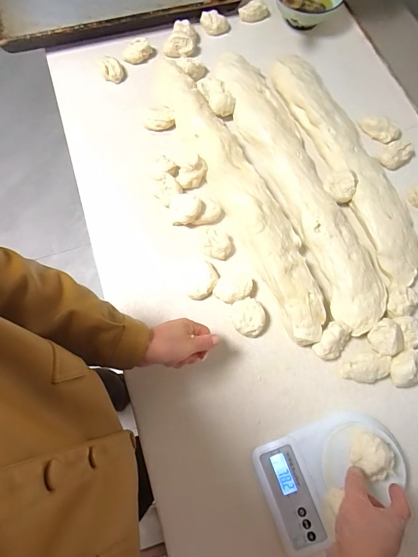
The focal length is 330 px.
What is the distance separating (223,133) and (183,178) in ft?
0.377

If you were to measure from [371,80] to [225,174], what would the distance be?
0.415 m

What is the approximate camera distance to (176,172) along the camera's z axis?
0.638 m

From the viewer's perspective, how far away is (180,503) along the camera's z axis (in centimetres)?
46.9

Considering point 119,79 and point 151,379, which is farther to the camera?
point 119,79

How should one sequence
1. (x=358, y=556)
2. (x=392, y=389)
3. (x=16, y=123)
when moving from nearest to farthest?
(x=358, y=556)
(x=392, y=389)
(x=16, y=123)

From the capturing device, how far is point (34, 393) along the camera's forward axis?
0.829 feet

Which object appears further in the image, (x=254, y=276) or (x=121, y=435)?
(x=254, y=276)

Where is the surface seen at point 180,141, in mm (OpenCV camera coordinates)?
(-58, -285, 676)

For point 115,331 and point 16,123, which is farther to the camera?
point 16,123

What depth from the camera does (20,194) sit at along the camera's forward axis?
1.639m

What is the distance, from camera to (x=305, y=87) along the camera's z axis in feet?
2.152

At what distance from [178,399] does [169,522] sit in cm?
16.6

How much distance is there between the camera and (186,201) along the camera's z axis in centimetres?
58.9

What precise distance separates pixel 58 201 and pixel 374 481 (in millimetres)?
1625

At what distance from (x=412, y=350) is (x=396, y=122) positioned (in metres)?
0.486

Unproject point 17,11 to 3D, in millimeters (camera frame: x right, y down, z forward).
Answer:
(-469, -654, 796)

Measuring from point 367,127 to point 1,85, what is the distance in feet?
6.139

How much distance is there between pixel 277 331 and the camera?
55.1cm

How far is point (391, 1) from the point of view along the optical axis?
2.308 feet

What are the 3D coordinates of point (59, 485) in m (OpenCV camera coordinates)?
(-0.101, 0.139, 0.218)

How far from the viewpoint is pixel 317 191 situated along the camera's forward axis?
1.940 ft

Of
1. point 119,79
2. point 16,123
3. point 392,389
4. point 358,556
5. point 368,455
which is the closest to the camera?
point 358,556
